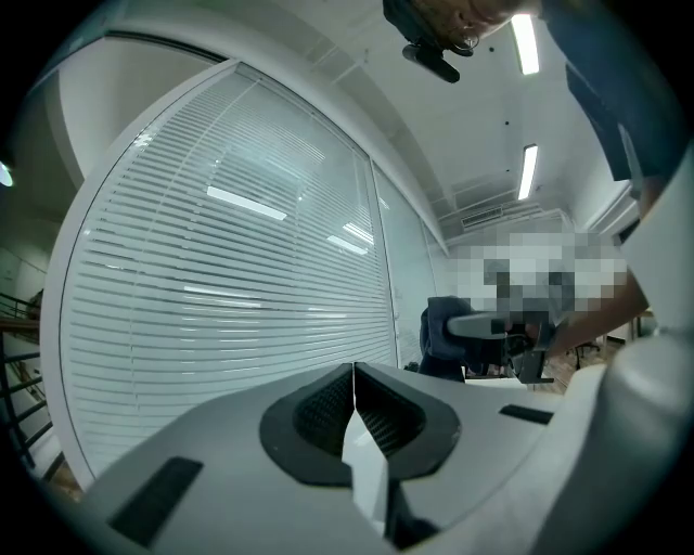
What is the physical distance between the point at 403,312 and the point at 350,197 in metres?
0.68

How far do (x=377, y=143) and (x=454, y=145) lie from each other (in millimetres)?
1301

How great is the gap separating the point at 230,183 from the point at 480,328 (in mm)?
592

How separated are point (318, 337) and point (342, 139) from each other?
1.15m

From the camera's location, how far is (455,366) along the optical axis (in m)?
0.19

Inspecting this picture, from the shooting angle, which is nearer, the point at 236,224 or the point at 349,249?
the point at 236,224

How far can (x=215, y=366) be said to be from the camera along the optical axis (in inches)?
9.63

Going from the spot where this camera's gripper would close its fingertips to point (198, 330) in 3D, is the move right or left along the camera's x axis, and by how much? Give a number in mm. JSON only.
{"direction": "left", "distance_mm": 291}

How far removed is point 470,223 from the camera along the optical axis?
2695 mm

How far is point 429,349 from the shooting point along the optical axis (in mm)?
197

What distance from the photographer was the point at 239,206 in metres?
0.35

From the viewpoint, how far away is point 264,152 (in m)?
0.43

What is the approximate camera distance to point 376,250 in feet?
2.70

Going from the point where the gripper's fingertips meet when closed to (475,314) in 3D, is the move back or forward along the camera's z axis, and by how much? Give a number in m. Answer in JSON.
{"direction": "forward", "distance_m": 0.067}

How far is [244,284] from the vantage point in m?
0.34

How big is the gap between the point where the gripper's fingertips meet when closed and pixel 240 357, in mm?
315

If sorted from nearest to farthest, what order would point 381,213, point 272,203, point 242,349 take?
1. point 242,349
2. point 272,203
3. point 381,213

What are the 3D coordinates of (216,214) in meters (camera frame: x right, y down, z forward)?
(-0.305, -0.151, 0.309)

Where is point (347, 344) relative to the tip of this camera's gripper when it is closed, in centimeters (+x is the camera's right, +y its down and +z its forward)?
(-0.5, 17.3, 42.8)

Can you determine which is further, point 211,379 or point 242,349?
point 242,349

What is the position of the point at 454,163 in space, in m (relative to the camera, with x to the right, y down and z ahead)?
(1.592, -1.704, 1.852)

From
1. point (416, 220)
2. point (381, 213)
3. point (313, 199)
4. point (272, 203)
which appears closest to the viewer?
point (272, 203)

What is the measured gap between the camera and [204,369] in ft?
0.74

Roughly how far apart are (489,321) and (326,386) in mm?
204

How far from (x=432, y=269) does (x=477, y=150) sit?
199.5 centimetres

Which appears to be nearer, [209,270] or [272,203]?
[209,270]

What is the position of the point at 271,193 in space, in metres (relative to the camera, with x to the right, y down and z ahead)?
(-0.226, -0.256, 0.434)
